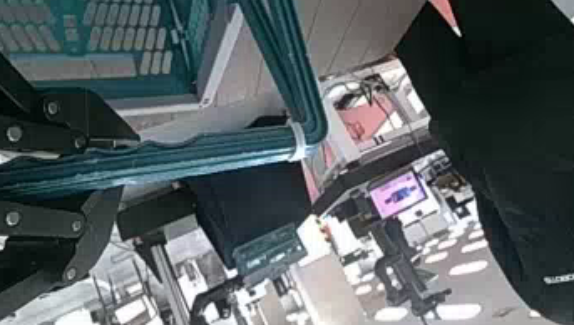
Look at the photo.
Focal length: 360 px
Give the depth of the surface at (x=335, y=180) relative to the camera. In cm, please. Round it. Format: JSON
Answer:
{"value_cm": 201}
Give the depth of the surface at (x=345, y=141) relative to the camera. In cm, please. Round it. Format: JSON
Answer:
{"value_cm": 201}
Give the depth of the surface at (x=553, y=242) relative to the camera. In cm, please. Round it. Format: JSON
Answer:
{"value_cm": 84}
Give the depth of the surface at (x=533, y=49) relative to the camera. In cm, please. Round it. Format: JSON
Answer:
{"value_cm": 84}
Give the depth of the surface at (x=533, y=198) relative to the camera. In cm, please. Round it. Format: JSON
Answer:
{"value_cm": 84}
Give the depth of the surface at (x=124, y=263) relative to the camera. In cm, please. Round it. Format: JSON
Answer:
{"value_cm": 445}
